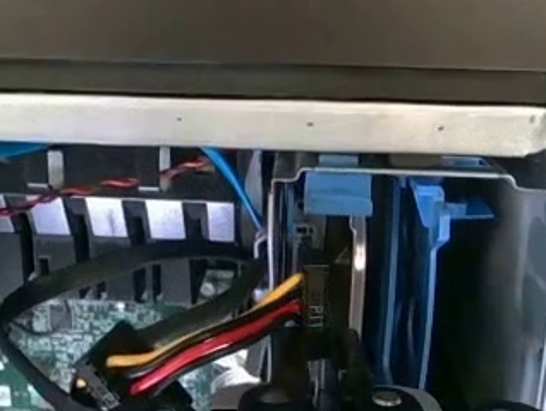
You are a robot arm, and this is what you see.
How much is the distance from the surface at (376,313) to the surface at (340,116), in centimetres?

Around 9.4 centimetres.

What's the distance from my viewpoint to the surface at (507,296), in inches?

Around 8.2 inches.

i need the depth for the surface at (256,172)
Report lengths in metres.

Around 0.219 metres.

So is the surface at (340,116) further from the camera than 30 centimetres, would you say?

Nope.

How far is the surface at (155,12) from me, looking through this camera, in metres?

Around 0.139 metres.

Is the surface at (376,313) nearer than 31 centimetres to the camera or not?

Yep.

